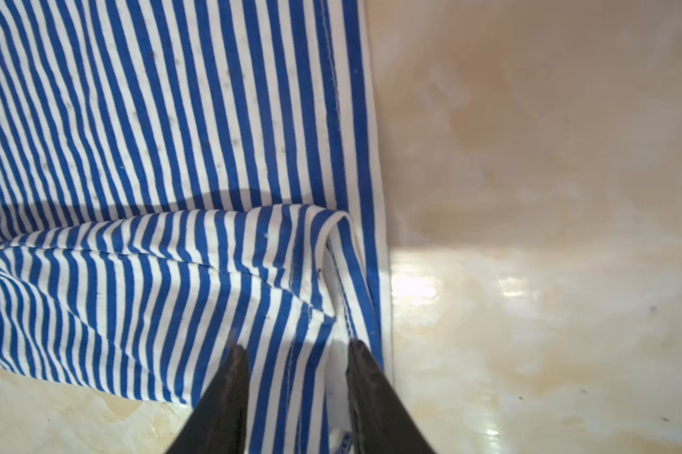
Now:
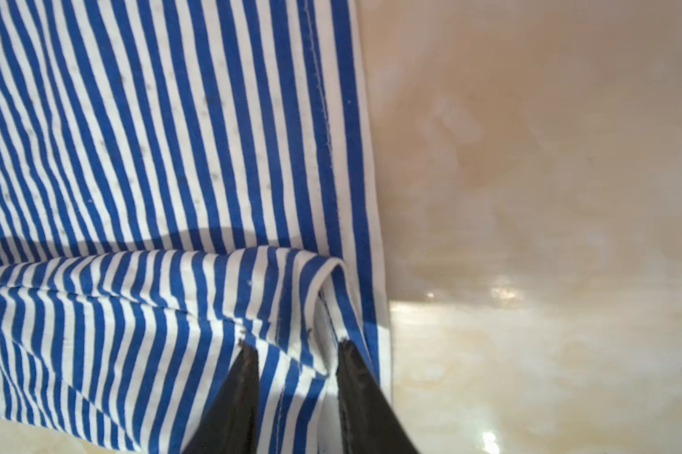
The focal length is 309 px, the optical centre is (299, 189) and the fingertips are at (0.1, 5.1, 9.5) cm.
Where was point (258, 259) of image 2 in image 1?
[274, 215]
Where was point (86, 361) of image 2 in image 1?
[118, 312]
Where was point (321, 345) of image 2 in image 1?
[329, 288]
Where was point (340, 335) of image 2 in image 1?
[346, 286]
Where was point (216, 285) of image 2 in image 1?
[236, 239]
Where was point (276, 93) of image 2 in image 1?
[291, 65]
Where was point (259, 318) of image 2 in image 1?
[274, 266]
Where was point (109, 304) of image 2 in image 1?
[138, 261]
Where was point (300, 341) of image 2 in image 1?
[311, 284]
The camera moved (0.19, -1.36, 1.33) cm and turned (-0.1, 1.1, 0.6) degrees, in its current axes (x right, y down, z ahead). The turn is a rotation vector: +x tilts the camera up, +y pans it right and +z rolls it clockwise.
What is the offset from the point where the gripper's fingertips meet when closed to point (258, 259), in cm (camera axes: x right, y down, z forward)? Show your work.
In image 1: (274, 215)
Lens distortion: small
Corrected for the turn = (274, 215) rotated by (0.1, -1.1, -0.6) degrees = (268, 215)
Disparity in y = 215 − 259 = -44 px
Pixels from centre = 215 − 189 = 26 px
Depth = (focal length × move down − pixels from centre × move ahead) / disparity = (309 × (-1.36) − 26 × 1.33) / (-44) = (-420.24 − 34.58) / (-44) = -454.82 / (-44) = 10.3 cm
Right of the camera = (x − centre x) × depth / focal length = (258 − 299) × 10.3 / 309 = -1.4 cm
Down from the camera = (y − centre y) × depth / focal length = (259 − 189) × 10.3 / 309 = 2.3 cm
Offset = (right, down, depth) − fingertips = (-1.4, 2.3, 10.3) − (0.1, 5.1, 9.5) = (-1.5, -2.8, 0.8) cm
Between the fingers? no
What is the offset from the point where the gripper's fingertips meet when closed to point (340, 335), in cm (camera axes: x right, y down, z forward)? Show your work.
In image 1: (346, 286)
Lens distortion: small
Corrected for the turn = (346, 286) rotated by (0.1, -1.1, -0.6) degrees = (341, 285)
Disparity in y = 285 − 335 = -50 px
Pixels from centre = 285 − 189 = 96 px
Depth = (focal length × move down − pixels from centre × move ahead) / disparity = (309 × (-1.36) − 96 × 1.33) / (-50) = (-420.24 − 127.68) / (-50) = -547.92 / (-50) = 11.0 cm
Right of the camera ≈ 1.5 cm
Down from the camera ≈ 4.9 cm
Offset = (right, down, depth) − fingertips = (1.5, 4.9, 11.0) − (0.1, 5.1, 9.5) = (1.4, -0.2, 1.5) cm
Between the fingers? maybe
